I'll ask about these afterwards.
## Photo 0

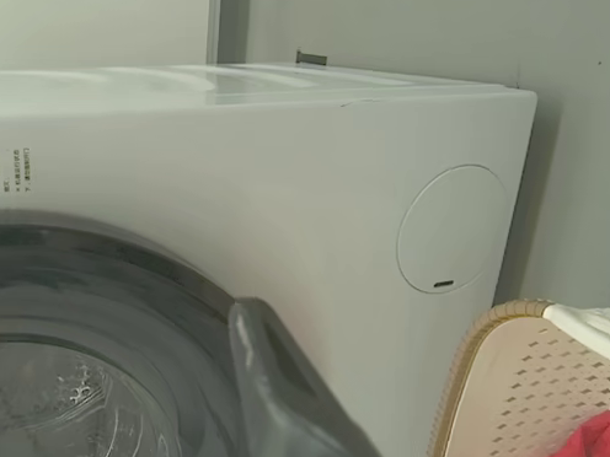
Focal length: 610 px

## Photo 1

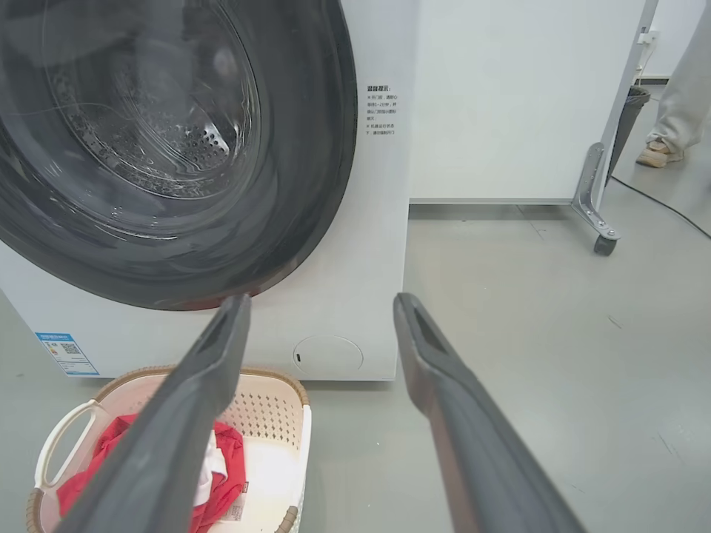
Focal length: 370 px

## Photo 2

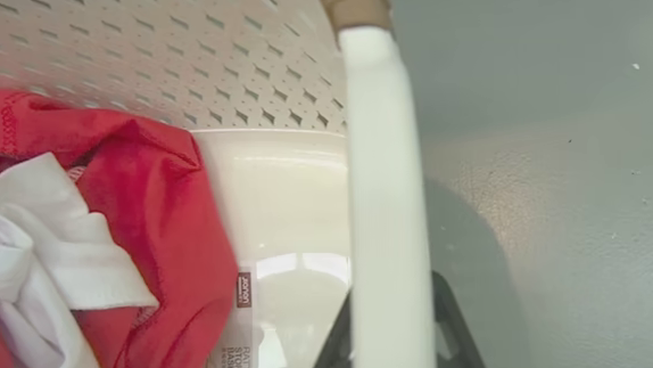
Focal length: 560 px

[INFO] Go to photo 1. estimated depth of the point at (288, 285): 49.1 cm
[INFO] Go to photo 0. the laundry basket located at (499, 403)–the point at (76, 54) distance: 74.8 cm
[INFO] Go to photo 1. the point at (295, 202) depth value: 40.6 cm
